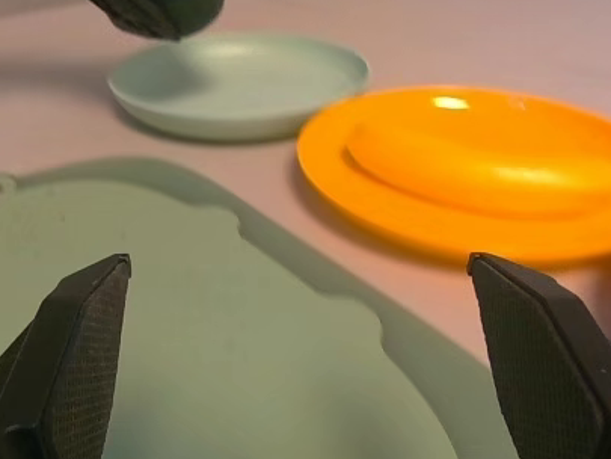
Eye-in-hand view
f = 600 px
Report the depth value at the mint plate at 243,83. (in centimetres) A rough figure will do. 51 centimeters.
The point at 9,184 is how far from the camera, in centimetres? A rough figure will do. 36 centimeters.
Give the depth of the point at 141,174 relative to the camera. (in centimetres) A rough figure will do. 38 centimeters.
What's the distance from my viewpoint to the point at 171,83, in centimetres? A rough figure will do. 50 centimeters.
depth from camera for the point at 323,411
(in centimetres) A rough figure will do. 23 centimeters.
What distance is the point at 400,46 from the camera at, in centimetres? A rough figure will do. 59 centimeters.
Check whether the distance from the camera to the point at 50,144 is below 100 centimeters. Yes.
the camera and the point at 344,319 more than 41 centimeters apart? No.
